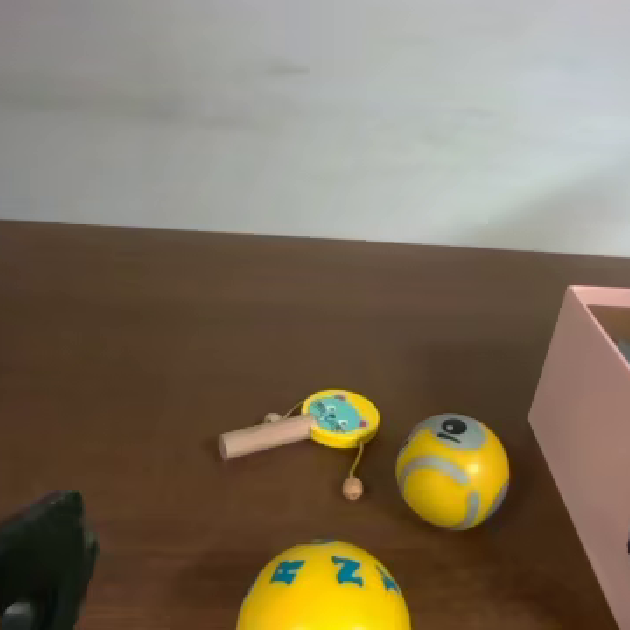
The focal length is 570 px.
Side offset from my fingertips to the lettered ball at <454, 464>? Tell me briefly.
Answer: 0.042 m to the right, roughly.
Where does the wooden stick sit, left or right, with respect to the gripper? Answer in a sentence.
Answer: The answer is left.
Along the gripper's forward direction, how far do the fingertips have left to the wooden stick? Tell me briefly.
Answer: 0.193 m in the pointing direction.
